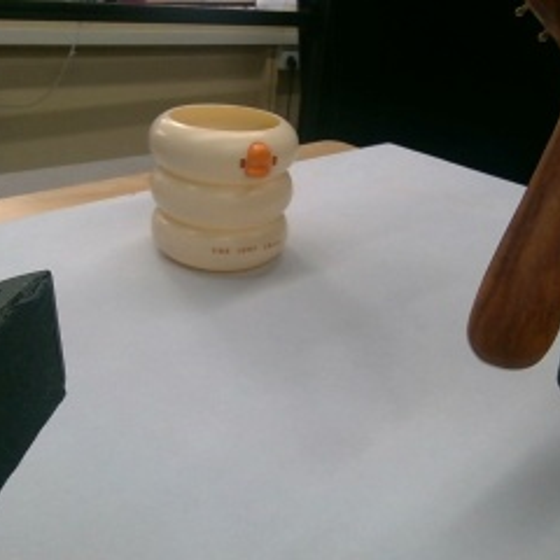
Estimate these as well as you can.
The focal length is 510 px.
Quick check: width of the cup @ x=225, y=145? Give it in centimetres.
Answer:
I'd put it at 9.6 cm.
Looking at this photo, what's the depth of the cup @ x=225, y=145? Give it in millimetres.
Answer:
Maybe 317 mm.
